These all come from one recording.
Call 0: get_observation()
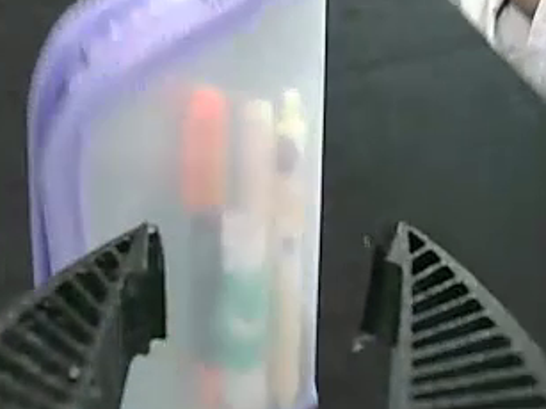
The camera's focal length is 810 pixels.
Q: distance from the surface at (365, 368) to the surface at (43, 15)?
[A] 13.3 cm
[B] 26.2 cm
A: [B]
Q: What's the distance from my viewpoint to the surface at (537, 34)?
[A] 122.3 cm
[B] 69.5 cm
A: [B]
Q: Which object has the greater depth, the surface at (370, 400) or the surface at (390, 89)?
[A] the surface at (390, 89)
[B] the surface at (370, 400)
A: [A]
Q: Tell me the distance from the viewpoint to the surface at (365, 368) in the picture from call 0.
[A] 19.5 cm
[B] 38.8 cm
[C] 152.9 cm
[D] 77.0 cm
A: [B]
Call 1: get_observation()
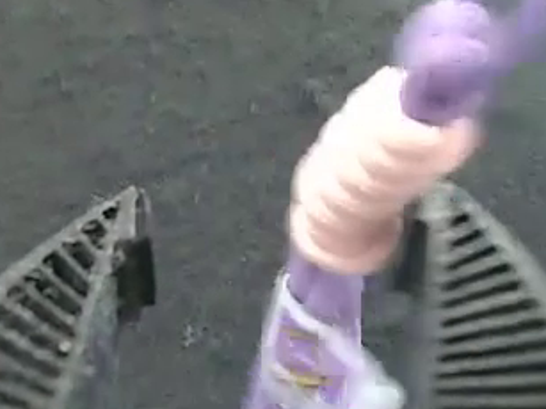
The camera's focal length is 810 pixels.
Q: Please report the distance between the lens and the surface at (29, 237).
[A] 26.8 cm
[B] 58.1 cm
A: [A]
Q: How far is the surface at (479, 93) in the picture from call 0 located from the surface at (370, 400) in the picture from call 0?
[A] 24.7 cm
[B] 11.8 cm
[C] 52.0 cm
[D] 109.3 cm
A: [A]
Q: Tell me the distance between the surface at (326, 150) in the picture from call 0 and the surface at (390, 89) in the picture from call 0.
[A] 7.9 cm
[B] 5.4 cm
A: [A]
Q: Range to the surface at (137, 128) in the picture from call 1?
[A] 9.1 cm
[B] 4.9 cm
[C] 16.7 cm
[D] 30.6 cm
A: [D]
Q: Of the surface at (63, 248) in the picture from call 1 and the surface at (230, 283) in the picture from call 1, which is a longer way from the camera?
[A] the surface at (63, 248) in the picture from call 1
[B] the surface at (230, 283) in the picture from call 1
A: [B]
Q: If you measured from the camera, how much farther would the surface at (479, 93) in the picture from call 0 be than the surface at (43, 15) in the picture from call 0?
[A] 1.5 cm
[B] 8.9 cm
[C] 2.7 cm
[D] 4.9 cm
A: [B]
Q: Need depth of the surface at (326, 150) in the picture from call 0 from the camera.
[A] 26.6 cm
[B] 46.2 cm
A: [B]
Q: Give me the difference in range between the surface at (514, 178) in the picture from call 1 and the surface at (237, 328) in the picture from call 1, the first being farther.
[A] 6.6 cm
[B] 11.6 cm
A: [A]
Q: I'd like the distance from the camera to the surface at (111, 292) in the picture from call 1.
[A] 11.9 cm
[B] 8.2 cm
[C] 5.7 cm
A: [A]
